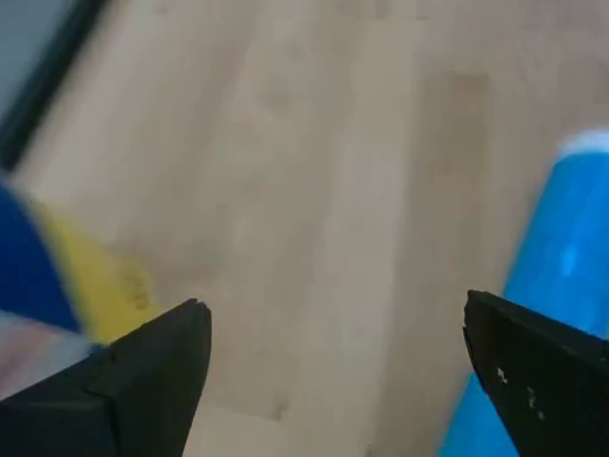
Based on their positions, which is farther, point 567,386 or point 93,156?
point 93,156

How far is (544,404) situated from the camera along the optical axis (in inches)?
2.96

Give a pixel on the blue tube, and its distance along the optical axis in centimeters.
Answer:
(567, 254), 18.6 centimeters

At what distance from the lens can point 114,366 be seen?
6.7 centimetres

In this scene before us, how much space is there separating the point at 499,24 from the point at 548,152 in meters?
0.116

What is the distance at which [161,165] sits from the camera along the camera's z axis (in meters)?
0.297

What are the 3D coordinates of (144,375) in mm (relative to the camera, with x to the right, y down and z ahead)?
(-27, 25, 68)

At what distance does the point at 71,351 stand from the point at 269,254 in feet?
0.398

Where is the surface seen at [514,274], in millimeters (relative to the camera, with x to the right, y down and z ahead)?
(101, 23, 199)

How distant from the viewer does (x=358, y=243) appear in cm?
25.1

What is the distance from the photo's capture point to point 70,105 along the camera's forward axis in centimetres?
33.8

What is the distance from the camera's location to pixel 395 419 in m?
0.207

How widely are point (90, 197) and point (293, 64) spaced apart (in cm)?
18.3

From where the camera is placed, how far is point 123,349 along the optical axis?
7.3 cm

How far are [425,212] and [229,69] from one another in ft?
0.638

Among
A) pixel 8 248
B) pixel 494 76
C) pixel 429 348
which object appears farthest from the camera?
pixel 494 76

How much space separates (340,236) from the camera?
25.4 centimetres

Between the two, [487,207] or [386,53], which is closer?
[487,207]
